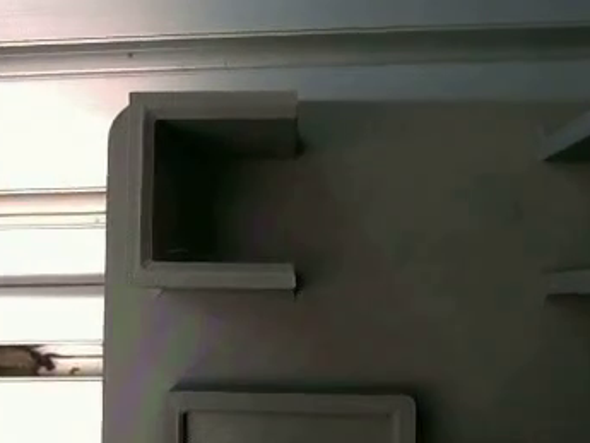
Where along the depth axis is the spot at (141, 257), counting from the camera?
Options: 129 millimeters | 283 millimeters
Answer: 129 millimeters
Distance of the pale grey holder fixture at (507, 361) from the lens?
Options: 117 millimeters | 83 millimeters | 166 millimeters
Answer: 166 millimeters
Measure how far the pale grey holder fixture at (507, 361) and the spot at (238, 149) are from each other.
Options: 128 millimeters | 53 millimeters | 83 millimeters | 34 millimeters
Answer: 83 millimeters
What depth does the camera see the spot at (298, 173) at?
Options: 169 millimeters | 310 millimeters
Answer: 169 millimeters
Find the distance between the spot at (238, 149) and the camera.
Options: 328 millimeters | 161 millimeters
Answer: 161 millimeters
